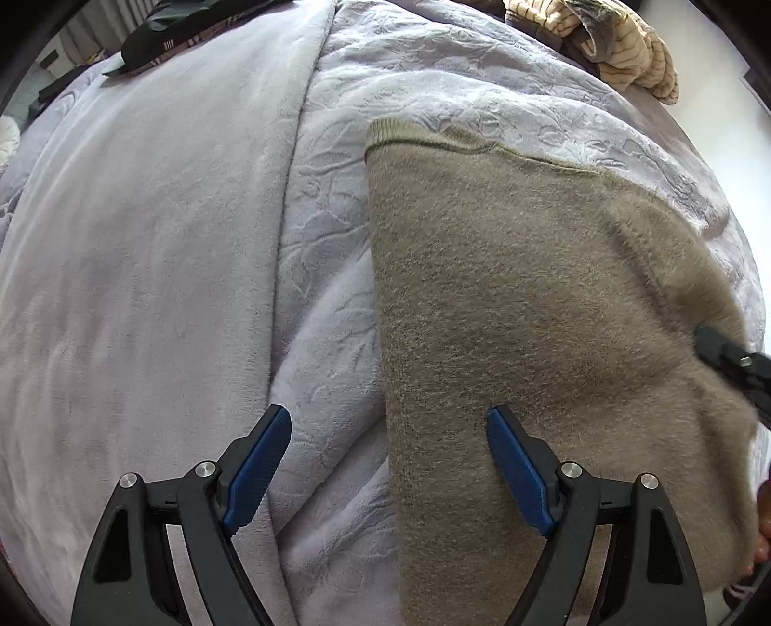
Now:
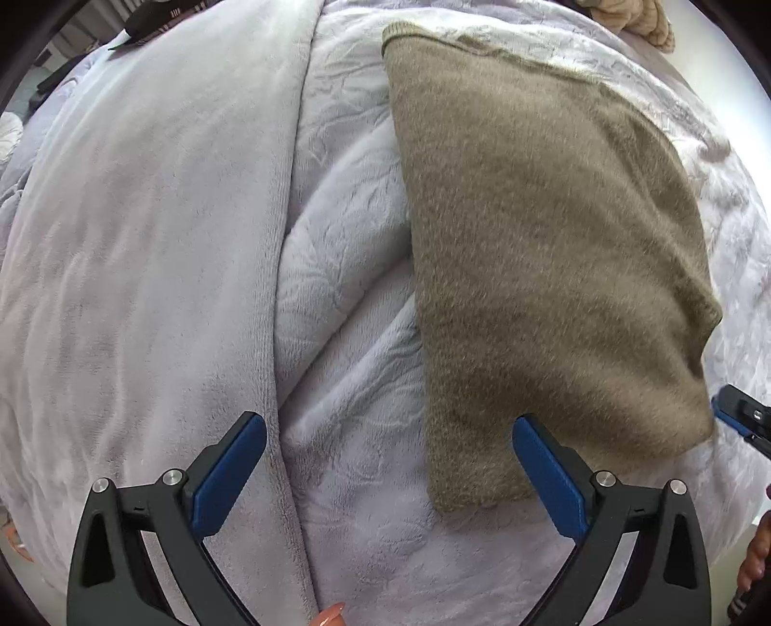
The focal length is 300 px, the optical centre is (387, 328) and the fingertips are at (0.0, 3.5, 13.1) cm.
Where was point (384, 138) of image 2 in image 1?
[370, 278]
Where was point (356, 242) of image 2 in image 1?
[342, 409]
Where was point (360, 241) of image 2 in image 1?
[346, 408]
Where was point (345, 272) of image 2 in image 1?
[332, 438]
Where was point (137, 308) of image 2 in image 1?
[126, 421]
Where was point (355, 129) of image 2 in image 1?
[342, 252]
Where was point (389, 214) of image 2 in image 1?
[375, 378]
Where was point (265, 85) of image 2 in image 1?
[246, 177]
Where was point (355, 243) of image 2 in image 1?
[341, 410]
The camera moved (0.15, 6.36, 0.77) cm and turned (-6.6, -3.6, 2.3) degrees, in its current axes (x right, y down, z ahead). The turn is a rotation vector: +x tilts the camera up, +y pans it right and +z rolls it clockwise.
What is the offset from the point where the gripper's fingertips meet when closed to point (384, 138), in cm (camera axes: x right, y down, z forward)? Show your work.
Match in image 1: (370, 278)
Lens distortion: too large to triangulate
Estimated depth ≈ 15.1 cm
Right of the camera ≈ -0.2 cm
Down from the camera ≈ -11.2 cm
Offset = (right, down, depth) - fingertips = (-0.2, -11.2, 15.1) - (0.0, 3.5, 13.1) = (-0.2, -14.7, 2.0) cm
If I closed now, would that point be between the fingertips? no
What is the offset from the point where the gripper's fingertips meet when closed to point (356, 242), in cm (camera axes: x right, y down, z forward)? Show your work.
Match in image 1: (342, 409)
Lens distortion: small
With the camera's turn undone = (342, 409) rotated by (6.6, 3.6, -2.3) degrees = (364, 374)
Parallax in y = 374 - 242 = 132 px
Pixels from centre = 374 - 328 = 46 px
Depth = (focal length · move down - pixels from centre · move ahead) / parallax = (300 · 6.36 - 46 · 0.77) / 132 = (1908 - 35.42) / 132 = 1872.58 / 132 = 14.2 cm
Right of the camera = (x - centre x) · depth / focal length = (356 - 387) · 14.2 / 300 = -1.5 cm
Down from the camera = (y - centre y) · depth / focal length = (242 - 328) · 14.2 / 300 = -4.1 cm
Offset = (right, down, depth) - fingertips = (-1.5, -4.1, 14.2) - (0.0, 3.5, 13.1) = (-1.5, -7.6, 1.1) cm
If I closed now, would that point be between the fingertips? no
